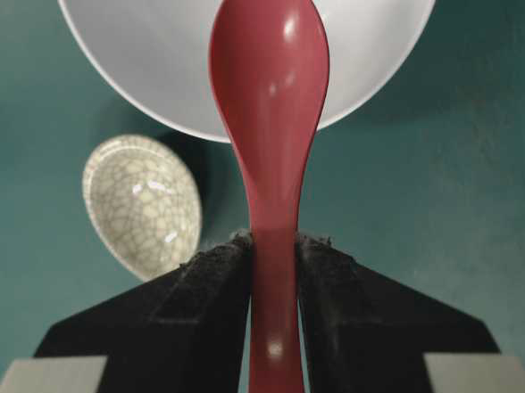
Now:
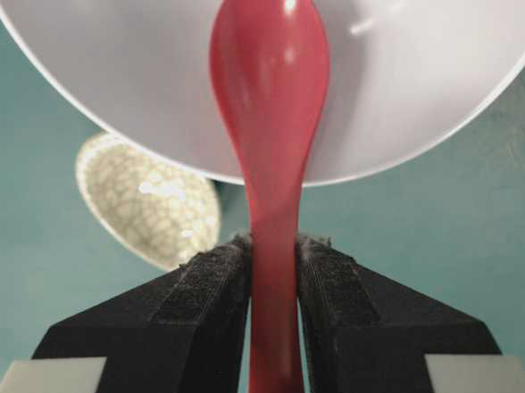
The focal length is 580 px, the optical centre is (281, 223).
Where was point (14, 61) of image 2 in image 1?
[46, 93]
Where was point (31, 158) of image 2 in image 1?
[42, 187]
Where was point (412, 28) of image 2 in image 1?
[348, 37]
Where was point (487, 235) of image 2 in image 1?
[431, 255]
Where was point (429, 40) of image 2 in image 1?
[360, 40]
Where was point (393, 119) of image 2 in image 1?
[337, 92]
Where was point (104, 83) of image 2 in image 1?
[124, 61]
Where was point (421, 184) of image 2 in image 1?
[370, 203]
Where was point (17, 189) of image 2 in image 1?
[22, 221]
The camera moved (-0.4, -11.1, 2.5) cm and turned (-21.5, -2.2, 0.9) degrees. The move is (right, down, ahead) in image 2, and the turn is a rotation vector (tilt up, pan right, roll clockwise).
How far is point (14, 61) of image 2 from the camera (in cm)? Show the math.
In image 1: (46, 93)
Lens distortion: small
Without the rotation = (46, 93) rotated by (21.5, 2.2, -0.9) degrees = (29, -161)
Shift in y = -161 − 61 = -222 px
Pixels from centre = -161 − 223 = -384 px
Depth = (focal length × move down − pixels from centre × move ahead) / shift = (580 × (-11.1) − (-384) × 2.5) / (-222) = (-6438 − (-960)) / (-222) = -5478 / (-222) = 24.7 cm
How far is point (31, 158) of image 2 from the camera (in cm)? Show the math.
In image 1: (42, 187)
Lens distortion: small
Without the rotation = (42, 187) rotated by (21.5, 2.2, -0.9) degrees = (43, -41)
Shift in y = -41 − 158 = -199 px
Pixels from centre = -41 − 223 = -264 px
Depth = (focal length × move down − pixels from centre × move ahead) / shift = (580 × (-11.1) − (-264) × 2.5) / (-199) = (-6438 − (-660)) / (-199) = -5778 / (-199) = 29.0 cm
